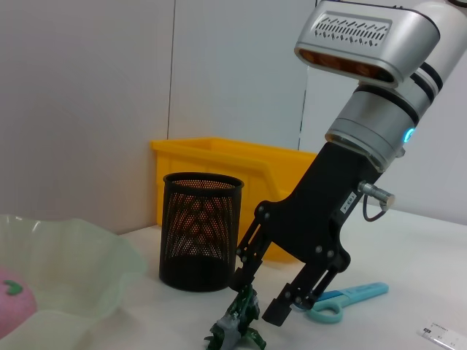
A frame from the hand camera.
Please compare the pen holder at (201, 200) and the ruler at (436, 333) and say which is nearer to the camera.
the ruler
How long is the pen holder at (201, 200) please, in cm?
around 13.0 cm
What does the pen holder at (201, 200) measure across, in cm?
It measures about 7.6 cm.
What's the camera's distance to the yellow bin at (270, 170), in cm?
Depth: 49.7 cm.
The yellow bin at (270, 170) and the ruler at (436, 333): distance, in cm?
They're about 22.6 cm apart.
